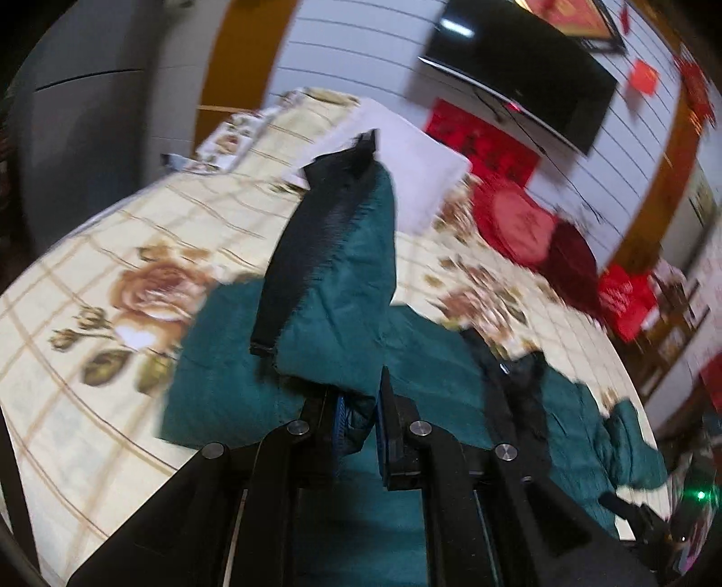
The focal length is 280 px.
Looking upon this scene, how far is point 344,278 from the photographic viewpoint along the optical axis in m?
0.11

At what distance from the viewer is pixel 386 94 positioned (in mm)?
801

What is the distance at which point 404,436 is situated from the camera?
0.246 ft

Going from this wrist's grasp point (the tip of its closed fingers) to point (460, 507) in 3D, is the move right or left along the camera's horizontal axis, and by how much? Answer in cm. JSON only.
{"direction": "right", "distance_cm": 2.2}

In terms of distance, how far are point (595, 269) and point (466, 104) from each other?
3.182 ft

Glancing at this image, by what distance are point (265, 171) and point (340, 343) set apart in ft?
2.35

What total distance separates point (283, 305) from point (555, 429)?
39.2 cm

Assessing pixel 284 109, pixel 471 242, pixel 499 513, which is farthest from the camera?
pixel 471 242

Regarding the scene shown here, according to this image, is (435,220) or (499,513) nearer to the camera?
(499,513)

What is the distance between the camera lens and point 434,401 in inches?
10.34

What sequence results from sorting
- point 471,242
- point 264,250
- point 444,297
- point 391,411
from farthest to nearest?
point 471,242 > point 444,297 > point 264,250 > point 391,411

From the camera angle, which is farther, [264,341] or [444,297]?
[444,297]

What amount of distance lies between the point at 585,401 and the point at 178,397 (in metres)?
0.55

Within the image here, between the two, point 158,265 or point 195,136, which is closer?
point 158,265

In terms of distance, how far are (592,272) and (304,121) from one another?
1367mm

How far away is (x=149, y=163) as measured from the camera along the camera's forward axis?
3.286ft

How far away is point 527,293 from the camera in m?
0.64

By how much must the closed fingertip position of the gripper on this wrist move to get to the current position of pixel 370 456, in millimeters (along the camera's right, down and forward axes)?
(8, 87, 66)

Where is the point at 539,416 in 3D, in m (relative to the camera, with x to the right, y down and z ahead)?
(0.232, 0.148, 0.286)

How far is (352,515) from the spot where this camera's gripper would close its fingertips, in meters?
0.12

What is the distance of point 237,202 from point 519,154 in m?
1.02

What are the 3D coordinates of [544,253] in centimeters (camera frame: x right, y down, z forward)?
(71.7, -19.4, 90.5)

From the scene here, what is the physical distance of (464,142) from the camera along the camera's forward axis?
0.87 m

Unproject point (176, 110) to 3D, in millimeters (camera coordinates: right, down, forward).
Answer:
(-866, -898, 839)

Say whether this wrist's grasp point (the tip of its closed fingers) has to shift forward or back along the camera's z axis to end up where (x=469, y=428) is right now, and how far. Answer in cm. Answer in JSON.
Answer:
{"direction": "forward", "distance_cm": 12.0}

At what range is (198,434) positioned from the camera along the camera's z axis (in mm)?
164

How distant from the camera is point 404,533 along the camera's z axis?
0.15m
